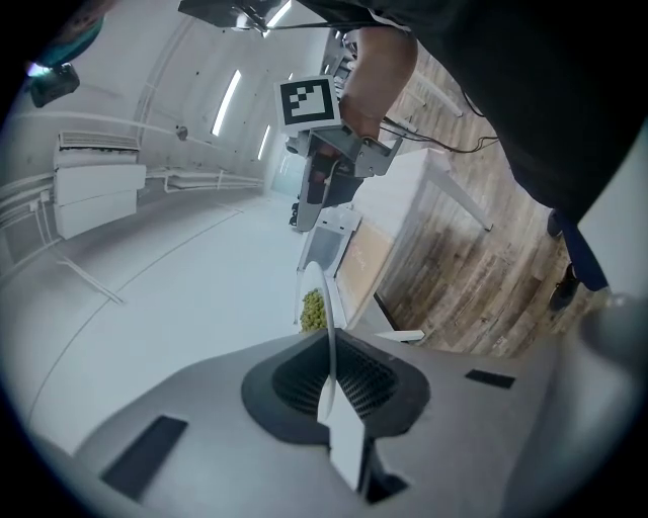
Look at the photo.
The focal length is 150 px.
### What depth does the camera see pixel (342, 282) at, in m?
0.85

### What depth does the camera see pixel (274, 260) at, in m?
1.63

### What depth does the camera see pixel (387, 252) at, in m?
0.56

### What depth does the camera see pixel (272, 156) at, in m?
4.85

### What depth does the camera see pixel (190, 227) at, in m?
1.51

